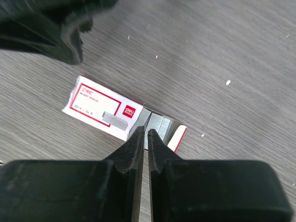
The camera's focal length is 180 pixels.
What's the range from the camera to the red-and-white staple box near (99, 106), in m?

About 0.171 m.

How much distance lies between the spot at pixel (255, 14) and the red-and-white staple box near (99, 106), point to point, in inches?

About 7.5 in.

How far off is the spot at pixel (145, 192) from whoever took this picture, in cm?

About 18.7 cm.

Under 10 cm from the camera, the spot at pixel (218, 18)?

No.

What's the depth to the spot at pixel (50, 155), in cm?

About 18.1 cm.

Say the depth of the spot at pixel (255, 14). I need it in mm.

About 192 mm.

